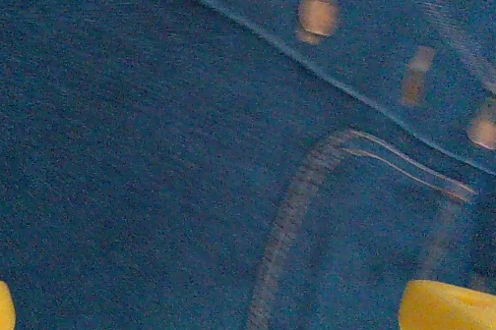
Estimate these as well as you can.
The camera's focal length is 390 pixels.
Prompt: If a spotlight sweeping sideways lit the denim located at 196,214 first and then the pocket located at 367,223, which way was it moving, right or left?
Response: right

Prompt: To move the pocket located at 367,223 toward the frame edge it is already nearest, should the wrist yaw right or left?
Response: left

